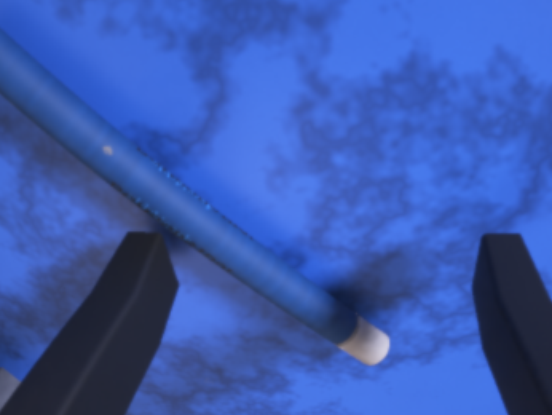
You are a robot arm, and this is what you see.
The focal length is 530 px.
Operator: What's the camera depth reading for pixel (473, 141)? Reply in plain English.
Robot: I'd estimate 9.6 cm.
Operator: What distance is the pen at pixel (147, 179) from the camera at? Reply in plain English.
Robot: It's roughly 9.9 cm from the lens.
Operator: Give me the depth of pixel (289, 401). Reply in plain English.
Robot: 15.9 cm, roughly.
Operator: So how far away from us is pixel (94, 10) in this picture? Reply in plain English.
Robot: That's 8.7 cm.
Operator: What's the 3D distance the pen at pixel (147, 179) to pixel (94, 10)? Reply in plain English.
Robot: Estimated: 3.3 cm.
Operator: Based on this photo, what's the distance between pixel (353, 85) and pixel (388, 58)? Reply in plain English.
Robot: My estimate is 0.8 cm.
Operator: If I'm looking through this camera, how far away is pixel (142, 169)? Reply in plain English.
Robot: Looks like 9.9 cm.
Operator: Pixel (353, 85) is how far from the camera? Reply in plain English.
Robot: Depth: 9.2 cm.
